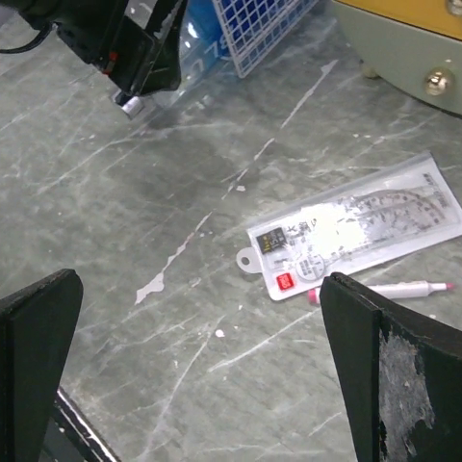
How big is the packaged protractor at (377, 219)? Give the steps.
True size ≈ 17.6 cm
Edges: (259, 265), (451, 191)
Size in pixels = √((451 - 259)² + (265 - 191)²) = 206 px
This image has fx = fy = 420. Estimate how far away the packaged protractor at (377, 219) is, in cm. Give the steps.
Distance from the camera = focal length × true size / size in pixels = 420 × 17.6 / 206 = 35.9 cm
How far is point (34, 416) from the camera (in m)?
0.112
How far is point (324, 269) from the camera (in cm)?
35.7
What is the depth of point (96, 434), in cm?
36.2
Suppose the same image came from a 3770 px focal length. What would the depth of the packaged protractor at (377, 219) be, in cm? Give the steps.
Distance from the camera = focal length × true size / size in pixels = 3770 × 17.6 / 206 = 322.1 cm
